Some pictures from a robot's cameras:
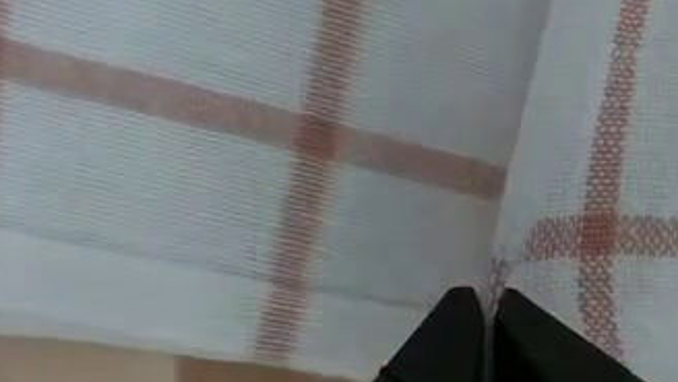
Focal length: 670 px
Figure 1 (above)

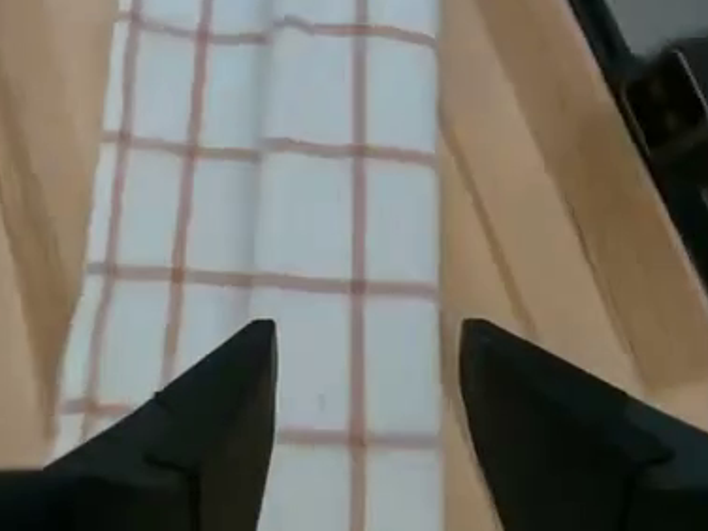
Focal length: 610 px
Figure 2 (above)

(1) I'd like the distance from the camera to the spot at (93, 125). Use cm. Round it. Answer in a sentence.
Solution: The spot at (93, 125) sits about 31 cm away.
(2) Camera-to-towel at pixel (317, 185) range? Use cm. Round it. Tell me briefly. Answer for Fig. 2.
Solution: Depth: 31 cm.
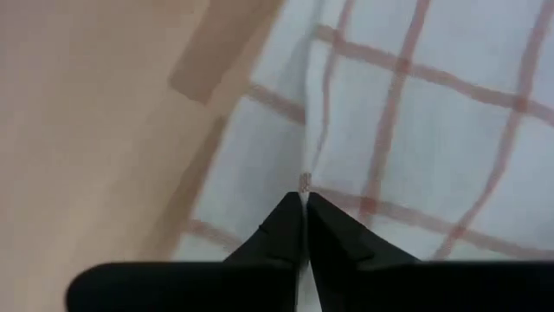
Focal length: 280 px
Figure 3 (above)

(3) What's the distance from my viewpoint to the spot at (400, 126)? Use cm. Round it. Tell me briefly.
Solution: Close to 13 cm.
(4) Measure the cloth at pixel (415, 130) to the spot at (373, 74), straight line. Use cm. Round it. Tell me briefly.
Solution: Best guess: 3 cm.
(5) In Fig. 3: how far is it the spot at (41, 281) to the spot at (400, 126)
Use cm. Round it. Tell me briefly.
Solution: Roughly 20 cm in a straight line.
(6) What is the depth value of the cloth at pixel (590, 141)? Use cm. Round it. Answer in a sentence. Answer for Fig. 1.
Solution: The depth is 12 cm.
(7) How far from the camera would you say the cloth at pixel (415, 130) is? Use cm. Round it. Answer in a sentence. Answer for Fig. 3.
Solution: It's 13 cm away.
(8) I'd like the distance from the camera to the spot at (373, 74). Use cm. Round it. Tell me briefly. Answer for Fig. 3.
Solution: 13 cm, roughly.
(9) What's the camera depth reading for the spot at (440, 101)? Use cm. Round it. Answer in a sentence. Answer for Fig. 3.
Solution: I'd estimate 14 cm.
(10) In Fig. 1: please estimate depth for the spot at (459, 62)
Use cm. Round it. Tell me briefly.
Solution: Close to 13 cm.
